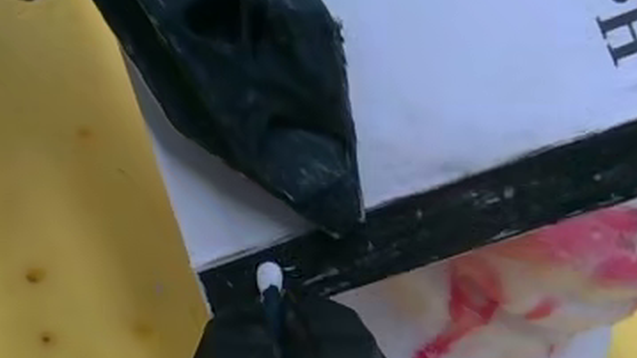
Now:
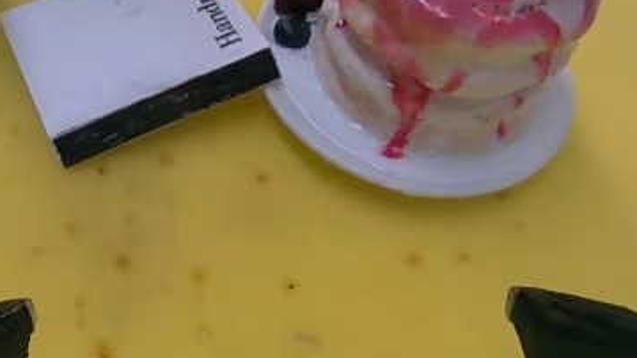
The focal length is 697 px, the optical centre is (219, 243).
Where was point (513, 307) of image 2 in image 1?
on the gripper
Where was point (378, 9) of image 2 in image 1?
hidden
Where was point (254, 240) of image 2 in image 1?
out of view
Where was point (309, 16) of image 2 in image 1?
hidden
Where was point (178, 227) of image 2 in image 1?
out of view
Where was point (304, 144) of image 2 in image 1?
hidden
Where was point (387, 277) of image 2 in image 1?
out of view
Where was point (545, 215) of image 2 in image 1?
out of view
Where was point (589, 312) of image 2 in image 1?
on the gripper
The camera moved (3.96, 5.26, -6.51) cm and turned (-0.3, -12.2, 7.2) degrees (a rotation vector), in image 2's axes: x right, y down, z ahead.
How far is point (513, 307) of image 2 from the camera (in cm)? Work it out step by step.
Same point in image 1: it moves with the camera, so can't triangulate
Estimated depth ≈ 10.4 cm
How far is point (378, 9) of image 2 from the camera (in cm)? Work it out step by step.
Same point in image 1: hidden, so can't triangulate
Estimated depth ≈ 21.4 cm
